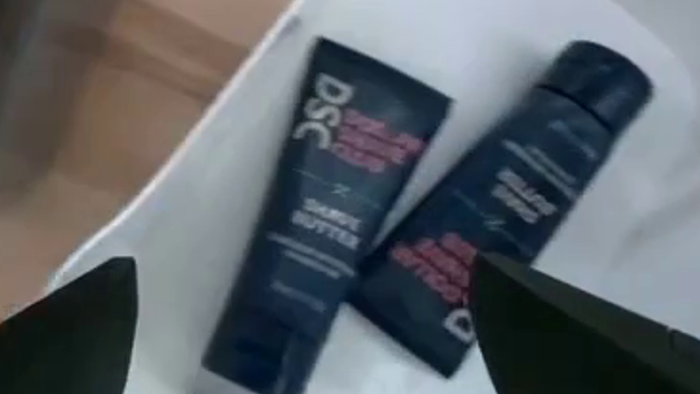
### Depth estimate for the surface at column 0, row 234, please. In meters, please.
0.17 m.

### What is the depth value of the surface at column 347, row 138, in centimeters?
18 cm.

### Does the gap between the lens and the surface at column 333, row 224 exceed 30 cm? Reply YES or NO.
NO.

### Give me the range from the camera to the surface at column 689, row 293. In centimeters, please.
18 cm.

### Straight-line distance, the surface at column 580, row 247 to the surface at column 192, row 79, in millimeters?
132 mm.

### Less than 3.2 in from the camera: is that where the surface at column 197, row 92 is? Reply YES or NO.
NO.

